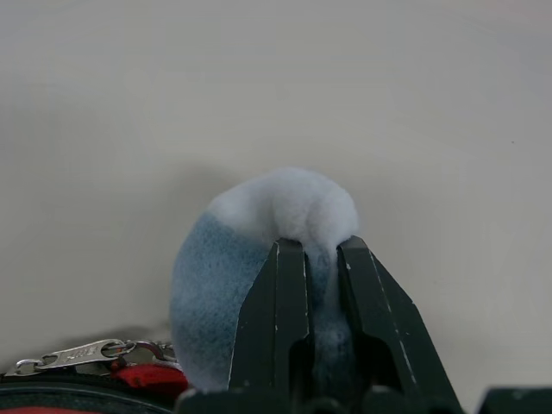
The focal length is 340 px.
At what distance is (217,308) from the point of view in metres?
0.093

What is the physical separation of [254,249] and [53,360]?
0.340 ft

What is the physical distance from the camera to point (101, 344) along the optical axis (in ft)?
0.456

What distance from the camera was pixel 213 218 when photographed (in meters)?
0.106

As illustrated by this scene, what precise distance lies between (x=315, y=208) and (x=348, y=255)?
16mm

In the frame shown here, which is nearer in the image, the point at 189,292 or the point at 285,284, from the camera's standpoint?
the point at 285,284

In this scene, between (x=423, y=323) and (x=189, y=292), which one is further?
(x=189, y=292)

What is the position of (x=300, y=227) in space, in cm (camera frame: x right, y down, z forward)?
(0.7, 0.5, 8.6)

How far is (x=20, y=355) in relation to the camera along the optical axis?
136 mm

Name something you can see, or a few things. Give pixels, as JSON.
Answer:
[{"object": "grey-blue pompon", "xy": [258, 260]}]

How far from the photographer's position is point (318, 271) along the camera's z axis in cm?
7.9

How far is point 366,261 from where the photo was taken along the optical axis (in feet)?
0.251

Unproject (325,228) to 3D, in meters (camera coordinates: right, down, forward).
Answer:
(0.013, 0.005, 0.083)

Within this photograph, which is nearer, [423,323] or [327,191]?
[423,323]

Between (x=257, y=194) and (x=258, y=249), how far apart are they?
0.017 m

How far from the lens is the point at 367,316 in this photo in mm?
64

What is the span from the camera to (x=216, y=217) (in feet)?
0.348
